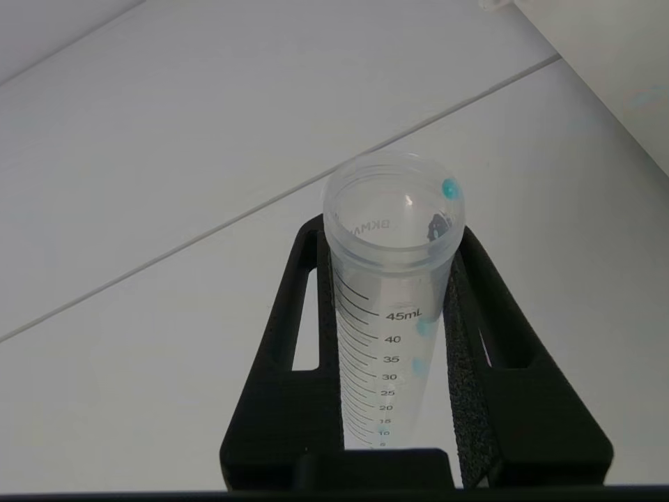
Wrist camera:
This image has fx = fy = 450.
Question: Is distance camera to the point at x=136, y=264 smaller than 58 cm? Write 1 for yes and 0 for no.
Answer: 1

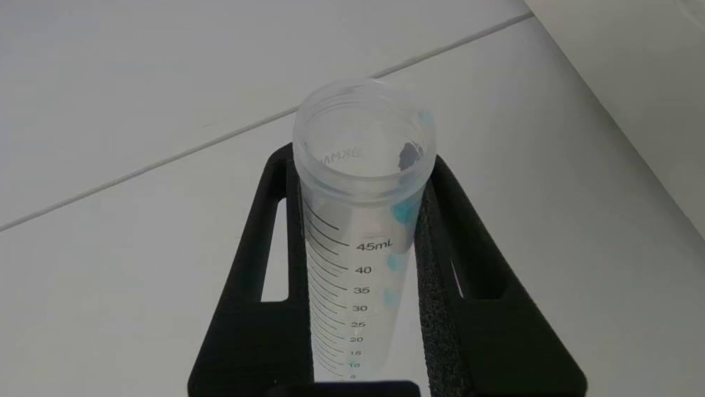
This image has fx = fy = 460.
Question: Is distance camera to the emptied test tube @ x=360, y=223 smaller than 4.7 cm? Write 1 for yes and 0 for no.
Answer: 0

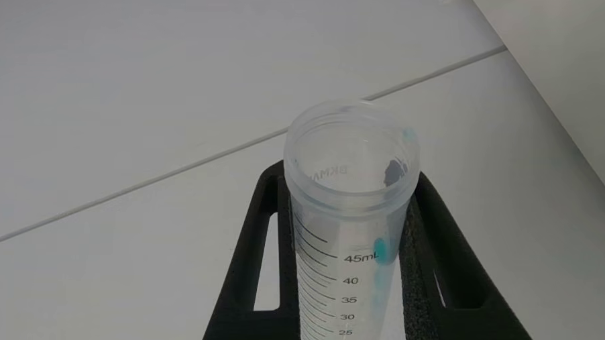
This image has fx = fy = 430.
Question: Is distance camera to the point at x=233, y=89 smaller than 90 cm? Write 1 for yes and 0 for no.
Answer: 1

